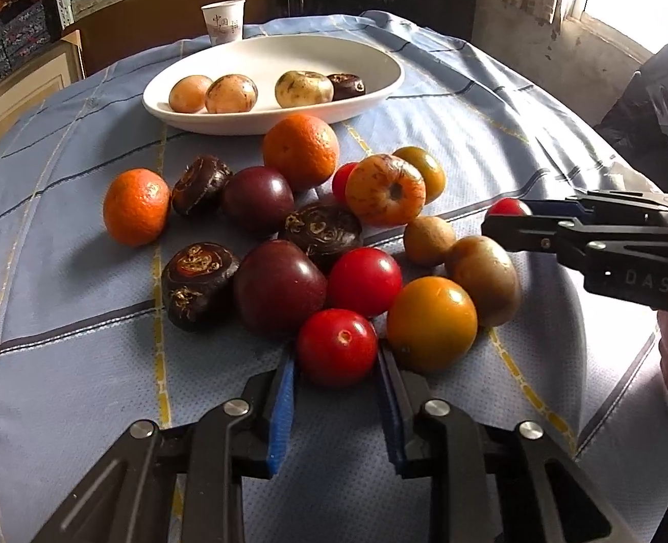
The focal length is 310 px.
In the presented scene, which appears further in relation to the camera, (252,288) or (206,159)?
(206,159)

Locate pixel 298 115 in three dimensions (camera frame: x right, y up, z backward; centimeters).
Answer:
(-2.1, 9.3, -17.0)

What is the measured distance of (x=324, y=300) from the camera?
13.5 cm

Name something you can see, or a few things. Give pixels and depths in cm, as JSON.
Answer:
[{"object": "small red tomato", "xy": [337, 344], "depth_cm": 10.4}, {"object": "paper cup", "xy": [223, 22], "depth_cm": 36.2}, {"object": "white oval dish", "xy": [269, 57], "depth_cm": 33.0}]

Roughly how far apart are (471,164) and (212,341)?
228mm

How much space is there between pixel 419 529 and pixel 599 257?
0.122 metres

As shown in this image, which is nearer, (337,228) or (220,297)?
(220,297)

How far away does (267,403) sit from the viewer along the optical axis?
0.082 m

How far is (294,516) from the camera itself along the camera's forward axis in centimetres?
9.1

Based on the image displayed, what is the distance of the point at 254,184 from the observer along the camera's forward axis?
155 mm

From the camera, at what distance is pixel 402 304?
0.395ft

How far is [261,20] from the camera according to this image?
38.10 inches

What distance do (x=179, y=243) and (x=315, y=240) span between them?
8.5 centimetres

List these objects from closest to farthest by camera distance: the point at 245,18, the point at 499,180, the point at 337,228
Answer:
the point at 337,228
the point at 499,180
the point at 245,18

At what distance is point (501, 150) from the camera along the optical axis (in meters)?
0.247

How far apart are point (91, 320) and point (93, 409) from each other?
0.170 ft

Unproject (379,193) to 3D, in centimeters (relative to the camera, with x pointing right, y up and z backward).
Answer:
(2.2, 3.8, -14.8)

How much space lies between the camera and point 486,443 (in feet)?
0.216
